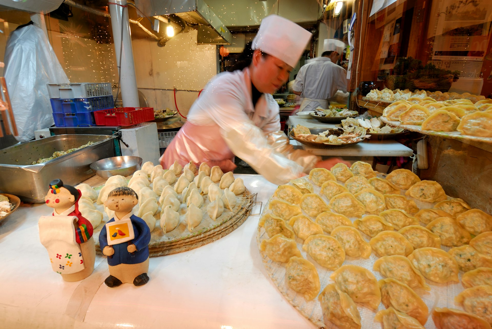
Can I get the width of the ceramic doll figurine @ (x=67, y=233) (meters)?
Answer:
0.13 metres
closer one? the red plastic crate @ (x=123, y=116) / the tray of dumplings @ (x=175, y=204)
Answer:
The tray of dumplings
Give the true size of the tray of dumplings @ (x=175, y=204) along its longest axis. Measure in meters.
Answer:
0.55 metres
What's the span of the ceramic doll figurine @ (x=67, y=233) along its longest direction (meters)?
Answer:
0.24 metres
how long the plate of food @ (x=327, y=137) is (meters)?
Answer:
0.37 metres
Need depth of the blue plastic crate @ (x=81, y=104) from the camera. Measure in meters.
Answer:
1.67 metres
